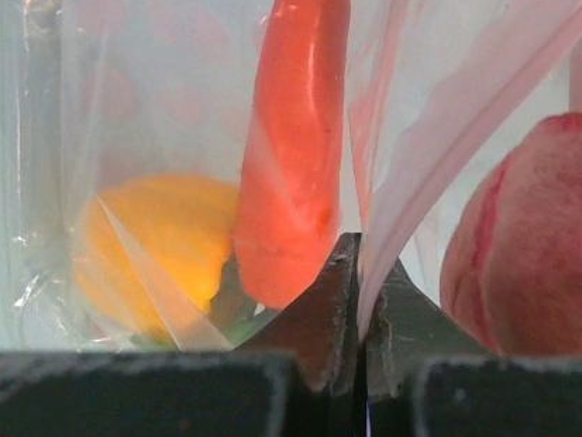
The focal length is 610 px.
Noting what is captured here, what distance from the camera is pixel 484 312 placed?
0.125 meters

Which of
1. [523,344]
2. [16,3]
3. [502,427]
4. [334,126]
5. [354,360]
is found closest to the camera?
[502,427]

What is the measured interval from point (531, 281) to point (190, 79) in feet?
0.831

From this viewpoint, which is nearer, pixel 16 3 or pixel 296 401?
pixel 296 401

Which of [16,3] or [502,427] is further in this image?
[16,3]

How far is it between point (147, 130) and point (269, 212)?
0.133 meters

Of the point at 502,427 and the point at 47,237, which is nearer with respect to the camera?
the point at 502,427

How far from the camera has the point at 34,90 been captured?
0.318 meters

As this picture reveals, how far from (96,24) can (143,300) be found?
14.3 cm

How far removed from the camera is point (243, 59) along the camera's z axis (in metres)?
0.338

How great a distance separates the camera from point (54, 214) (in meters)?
0.326

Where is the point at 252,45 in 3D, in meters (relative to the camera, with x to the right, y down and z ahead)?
(-0.021, -0.097, 0.339)

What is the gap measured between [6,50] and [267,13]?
0.133 meters

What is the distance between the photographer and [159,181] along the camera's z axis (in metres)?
0.328

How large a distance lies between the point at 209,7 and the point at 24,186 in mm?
132

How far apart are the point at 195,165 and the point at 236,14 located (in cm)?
8.7

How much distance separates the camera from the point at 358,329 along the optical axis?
0.305 feet

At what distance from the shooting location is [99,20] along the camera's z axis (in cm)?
32.1

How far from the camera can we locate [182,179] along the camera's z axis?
33.1 centimetres

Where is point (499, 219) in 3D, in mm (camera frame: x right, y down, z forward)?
(46, 0, 128)

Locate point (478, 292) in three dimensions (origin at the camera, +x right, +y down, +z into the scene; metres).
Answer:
(0.040, 0.016, 0.127)

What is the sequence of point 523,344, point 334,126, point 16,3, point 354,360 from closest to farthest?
point 354,360, point 523,344, point 334,126, point 16,3

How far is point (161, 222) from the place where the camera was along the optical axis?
31.7 cm
